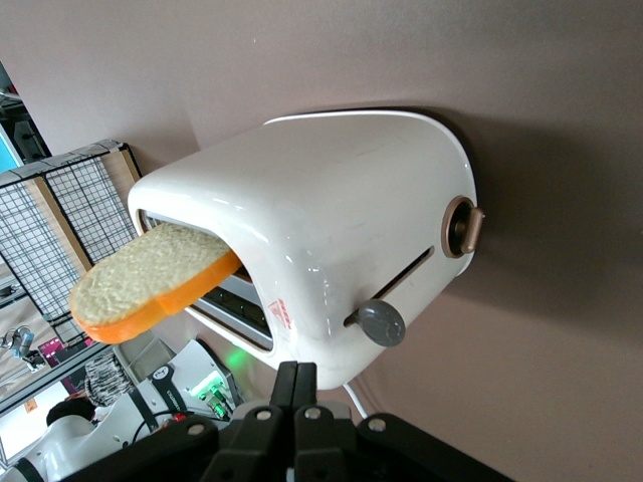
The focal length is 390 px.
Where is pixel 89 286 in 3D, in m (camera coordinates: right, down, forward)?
(-0.150, 0.029, 0.245)

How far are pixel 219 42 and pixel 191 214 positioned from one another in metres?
0.253

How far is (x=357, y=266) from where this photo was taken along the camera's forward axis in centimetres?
18.5

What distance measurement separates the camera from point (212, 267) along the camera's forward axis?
224 mm

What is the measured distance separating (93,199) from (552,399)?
84.7 centimetres

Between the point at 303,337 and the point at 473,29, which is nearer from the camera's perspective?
the point at 303,337

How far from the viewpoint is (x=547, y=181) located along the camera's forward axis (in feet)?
0.775

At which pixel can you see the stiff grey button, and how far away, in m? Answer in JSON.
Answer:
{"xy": [381, 322], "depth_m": 0.174}

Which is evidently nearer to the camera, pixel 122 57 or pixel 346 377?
pixel 346 377

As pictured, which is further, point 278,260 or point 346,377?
point 346,377

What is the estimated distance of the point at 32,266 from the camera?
75.7 cm

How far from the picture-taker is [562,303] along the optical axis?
0.876 feet

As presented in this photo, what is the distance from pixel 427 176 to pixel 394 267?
0.198 ft

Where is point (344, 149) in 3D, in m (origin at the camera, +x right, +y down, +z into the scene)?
(0.010, -0.054, 0.224)

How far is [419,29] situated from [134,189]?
0.226 meters

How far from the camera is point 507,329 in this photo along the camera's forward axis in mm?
310

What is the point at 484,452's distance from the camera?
40.3 cm

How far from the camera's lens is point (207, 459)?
93 millimetres
